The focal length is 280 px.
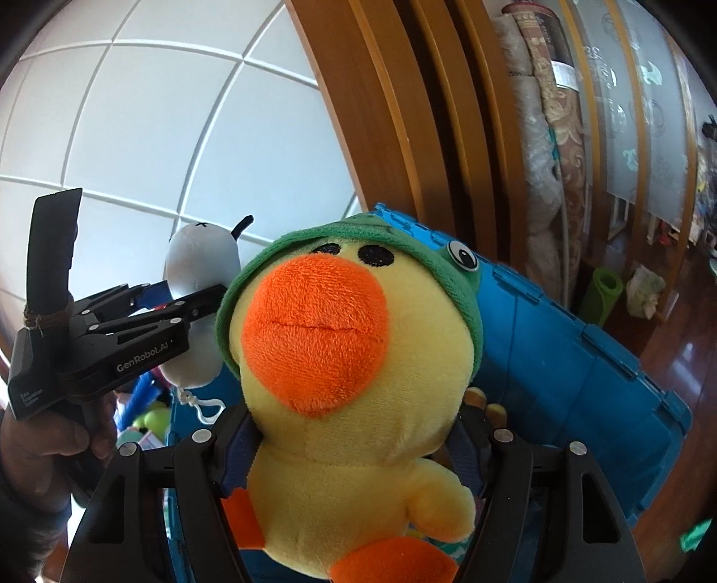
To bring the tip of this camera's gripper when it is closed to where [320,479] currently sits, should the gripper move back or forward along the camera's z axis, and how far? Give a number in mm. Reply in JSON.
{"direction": "back", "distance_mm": 44}

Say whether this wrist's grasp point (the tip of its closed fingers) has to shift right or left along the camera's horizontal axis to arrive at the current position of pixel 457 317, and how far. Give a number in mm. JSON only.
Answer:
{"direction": "right", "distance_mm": 34}

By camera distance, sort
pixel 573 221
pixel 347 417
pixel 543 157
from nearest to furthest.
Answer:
pixel 347 417, pixel 543 157, pixel 573 221

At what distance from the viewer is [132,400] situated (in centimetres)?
49.6

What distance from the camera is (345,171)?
0.597 meters

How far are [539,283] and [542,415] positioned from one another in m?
0.716

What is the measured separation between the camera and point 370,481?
0.085 m

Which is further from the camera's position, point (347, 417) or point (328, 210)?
point (328, 210)

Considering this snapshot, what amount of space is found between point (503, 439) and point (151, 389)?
67.7 cm

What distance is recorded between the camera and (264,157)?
52.3cm

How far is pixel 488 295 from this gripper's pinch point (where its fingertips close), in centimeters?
20.1

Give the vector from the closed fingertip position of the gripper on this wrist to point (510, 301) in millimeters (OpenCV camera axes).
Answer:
(148, -41, 104)

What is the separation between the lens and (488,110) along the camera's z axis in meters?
0.477

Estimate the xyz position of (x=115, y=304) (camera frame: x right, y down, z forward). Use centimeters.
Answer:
(-20.8, -0.1, 17.7)

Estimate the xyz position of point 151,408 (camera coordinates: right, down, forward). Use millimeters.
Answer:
(-494, 252, 516)

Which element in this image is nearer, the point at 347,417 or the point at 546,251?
the point at 347,417

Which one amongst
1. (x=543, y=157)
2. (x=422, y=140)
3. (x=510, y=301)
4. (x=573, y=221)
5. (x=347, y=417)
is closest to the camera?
(x=347, y=417)

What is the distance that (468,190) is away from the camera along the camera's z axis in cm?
56.7

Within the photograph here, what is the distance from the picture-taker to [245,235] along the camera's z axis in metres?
0.605

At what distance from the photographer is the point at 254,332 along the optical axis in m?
0.081

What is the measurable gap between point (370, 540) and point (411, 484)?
1.15 inches

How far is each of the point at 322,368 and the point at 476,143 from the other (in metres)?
0.636

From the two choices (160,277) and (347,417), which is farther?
(160,277)

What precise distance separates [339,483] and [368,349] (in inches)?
2.08

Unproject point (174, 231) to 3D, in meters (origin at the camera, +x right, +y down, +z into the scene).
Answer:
(-0.418, -0.175, 0.539)

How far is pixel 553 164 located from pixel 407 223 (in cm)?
58.6

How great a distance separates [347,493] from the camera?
0.272ft
